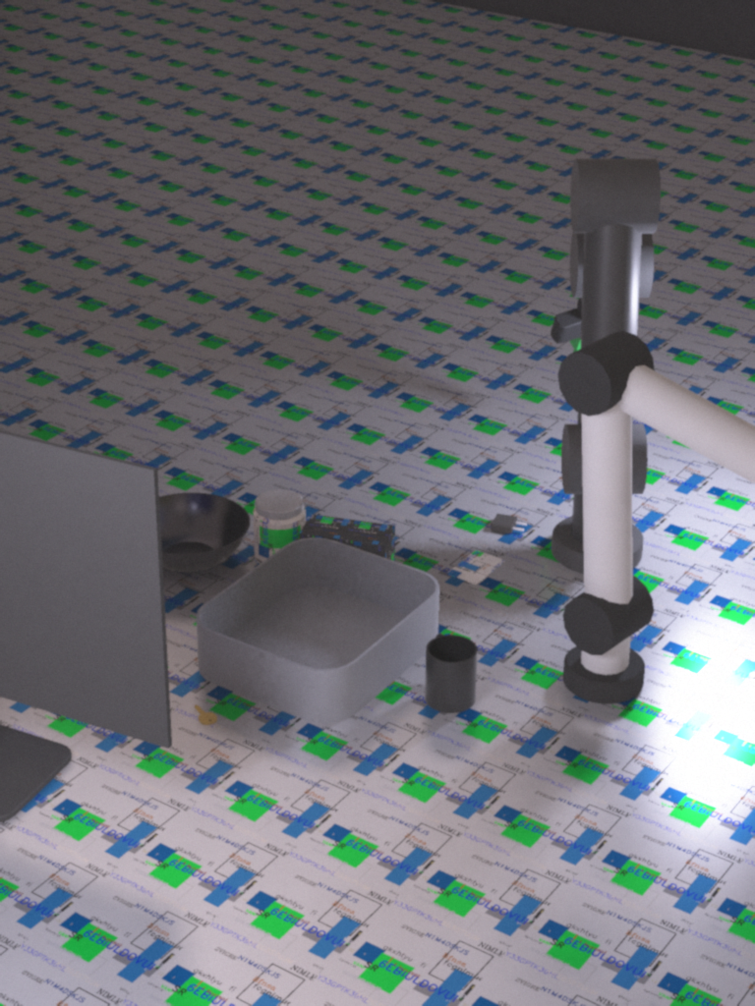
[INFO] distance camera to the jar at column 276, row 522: 2.9 metres
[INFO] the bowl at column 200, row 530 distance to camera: 3.0 metres
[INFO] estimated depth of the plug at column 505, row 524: 3.0 metres
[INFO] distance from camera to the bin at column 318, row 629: 2.8 metres
